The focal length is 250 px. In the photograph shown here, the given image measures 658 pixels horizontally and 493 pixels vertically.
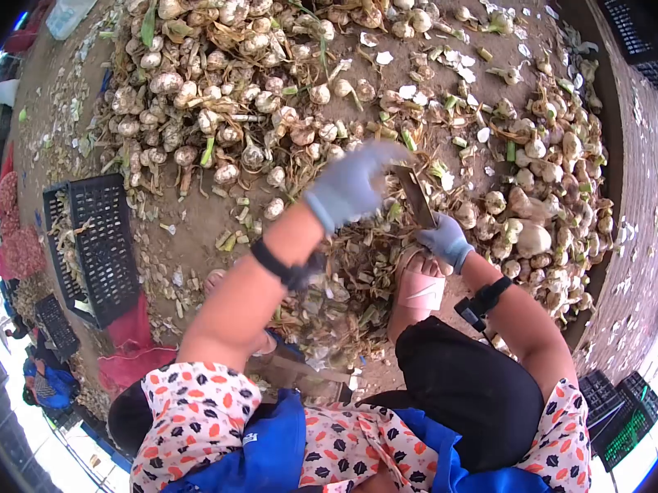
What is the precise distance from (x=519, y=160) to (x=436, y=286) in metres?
0.34

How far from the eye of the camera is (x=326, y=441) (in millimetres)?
174

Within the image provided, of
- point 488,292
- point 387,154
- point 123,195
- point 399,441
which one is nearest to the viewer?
point 399,441

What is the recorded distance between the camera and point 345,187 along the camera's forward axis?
0.950 feet

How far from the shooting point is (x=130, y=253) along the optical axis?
63.1 cm

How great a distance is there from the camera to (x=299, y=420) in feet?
0.66

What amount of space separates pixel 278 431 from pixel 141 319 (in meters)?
0.81

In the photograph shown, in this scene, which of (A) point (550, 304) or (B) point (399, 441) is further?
(A) point (550, 304)

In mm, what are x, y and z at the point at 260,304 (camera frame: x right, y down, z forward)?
(-82, 70, 290)

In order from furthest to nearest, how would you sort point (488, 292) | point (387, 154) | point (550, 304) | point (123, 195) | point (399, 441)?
1. point (123, 195)
2. point (550, 304)
3. point (488, 292)
4. point (387, 154)
5. point (399, 441)

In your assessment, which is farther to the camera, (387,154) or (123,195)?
(123,195)

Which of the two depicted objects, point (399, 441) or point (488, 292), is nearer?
point (399, 441)

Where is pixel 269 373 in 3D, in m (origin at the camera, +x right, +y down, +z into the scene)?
(-0.192, 0.410, 0.728)

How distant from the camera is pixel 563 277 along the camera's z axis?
0.38 m

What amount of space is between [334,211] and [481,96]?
0.45 meters

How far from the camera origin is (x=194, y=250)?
60.3cm

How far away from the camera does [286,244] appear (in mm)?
293

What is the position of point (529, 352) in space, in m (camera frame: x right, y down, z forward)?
(0.288, 0.152, 0.254)

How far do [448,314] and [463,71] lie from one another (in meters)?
0.58

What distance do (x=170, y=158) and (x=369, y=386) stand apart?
2.796ft

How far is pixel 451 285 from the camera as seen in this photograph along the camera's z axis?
0.54 m

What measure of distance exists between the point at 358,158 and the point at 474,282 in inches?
10.84

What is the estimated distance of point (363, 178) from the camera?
0.950 feet
